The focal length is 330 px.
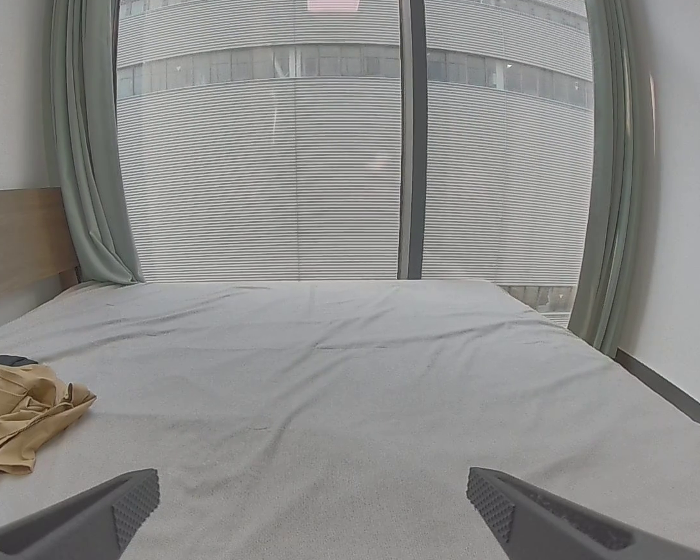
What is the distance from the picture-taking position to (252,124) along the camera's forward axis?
1.42m

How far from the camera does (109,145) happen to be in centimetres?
118.1

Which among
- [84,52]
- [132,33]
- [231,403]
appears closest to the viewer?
[231,403]

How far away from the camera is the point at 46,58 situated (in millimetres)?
1004

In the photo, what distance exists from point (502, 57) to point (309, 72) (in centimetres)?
91.3

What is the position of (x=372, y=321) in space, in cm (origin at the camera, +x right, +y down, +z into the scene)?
(6.6, 12.2, 97.9)

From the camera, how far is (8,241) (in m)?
0.89

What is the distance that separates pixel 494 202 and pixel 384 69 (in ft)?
2.62

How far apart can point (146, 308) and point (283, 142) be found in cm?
94.1

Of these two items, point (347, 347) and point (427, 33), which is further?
point (427, 33)

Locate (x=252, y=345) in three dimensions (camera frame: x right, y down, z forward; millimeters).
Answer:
(-240, 162, 795)

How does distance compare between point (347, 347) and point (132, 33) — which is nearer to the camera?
point (347, 347)

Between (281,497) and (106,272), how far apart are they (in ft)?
4.56

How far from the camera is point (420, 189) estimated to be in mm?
1435

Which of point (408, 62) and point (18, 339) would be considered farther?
point (408, 62)

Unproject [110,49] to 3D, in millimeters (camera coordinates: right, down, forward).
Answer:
(-1037, -1070, 1104)

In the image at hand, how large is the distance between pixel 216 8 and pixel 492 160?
1.49 metres

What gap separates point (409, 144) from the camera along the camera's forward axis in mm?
1425

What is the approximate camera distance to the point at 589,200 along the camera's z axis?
5.099 feet

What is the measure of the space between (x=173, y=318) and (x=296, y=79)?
1178mm

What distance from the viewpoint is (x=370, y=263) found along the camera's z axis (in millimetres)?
1619

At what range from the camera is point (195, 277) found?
5.025ft

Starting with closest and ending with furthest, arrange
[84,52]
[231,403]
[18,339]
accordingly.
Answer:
[231,403] < [18,339] < [84,52]
